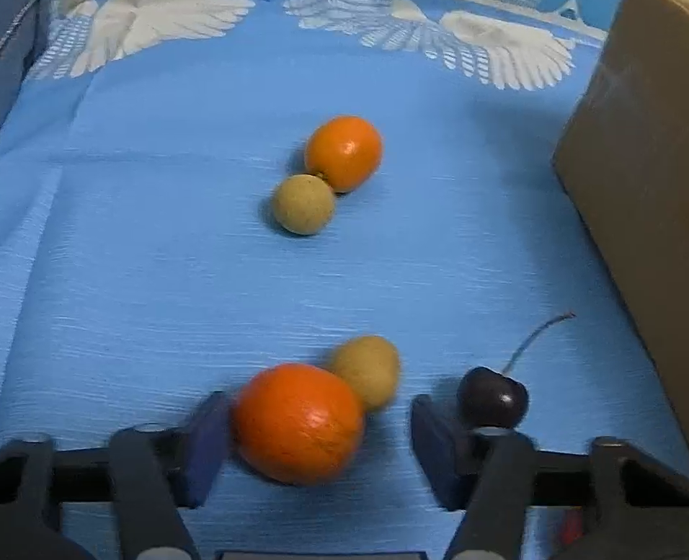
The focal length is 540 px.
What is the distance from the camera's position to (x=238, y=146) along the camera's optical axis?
0.273 m

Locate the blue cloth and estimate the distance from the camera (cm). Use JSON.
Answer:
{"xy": [87, 264], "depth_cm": 21.0}

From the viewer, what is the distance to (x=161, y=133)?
270 millimetres

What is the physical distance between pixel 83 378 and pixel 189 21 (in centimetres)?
31.6

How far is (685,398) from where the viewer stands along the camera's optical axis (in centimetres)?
20.5

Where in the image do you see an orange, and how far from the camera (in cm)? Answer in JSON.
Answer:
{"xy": [300, 421], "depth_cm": 14.8}

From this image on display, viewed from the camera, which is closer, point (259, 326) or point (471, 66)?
point (259, 326)

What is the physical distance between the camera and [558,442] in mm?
194

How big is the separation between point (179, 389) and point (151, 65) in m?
0.229

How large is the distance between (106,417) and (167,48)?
265mm

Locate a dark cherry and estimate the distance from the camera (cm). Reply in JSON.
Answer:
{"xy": [491, 398], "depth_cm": 18.1}

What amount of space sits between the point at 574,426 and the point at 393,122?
0.665ft

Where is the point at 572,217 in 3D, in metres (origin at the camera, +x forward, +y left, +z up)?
(0.292, -0.133, 0.036)

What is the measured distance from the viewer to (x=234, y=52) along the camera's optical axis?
0.339 metres

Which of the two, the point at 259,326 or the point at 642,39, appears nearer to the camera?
the point at 259,326

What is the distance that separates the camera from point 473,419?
0.183 metres

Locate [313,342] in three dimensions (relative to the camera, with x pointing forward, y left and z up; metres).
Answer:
(0.206, 0.012, -0.024)

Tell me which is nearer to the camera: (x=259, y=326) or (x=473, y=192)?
(x=259, y=326)

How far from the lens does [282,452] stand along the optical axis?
147mm

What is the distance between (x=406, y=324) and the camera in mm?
221
